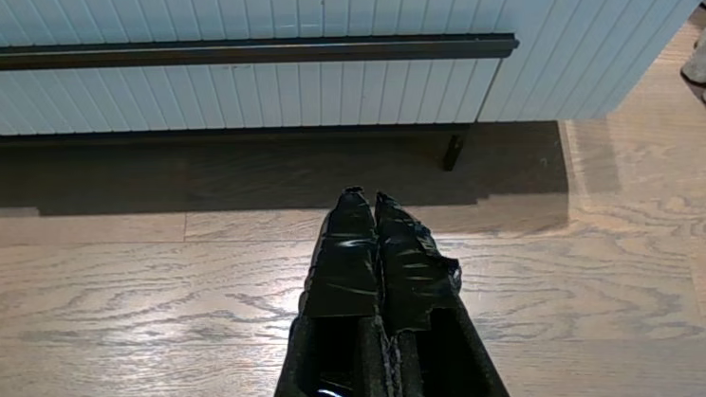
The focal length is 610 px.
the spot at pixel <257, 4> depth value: 50.9 cm
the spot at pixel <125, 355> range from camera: 68.6 cm
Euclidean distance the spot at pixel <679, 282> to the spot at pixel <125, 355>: 66.3 cm
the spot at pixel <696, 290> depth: 73.5 cm
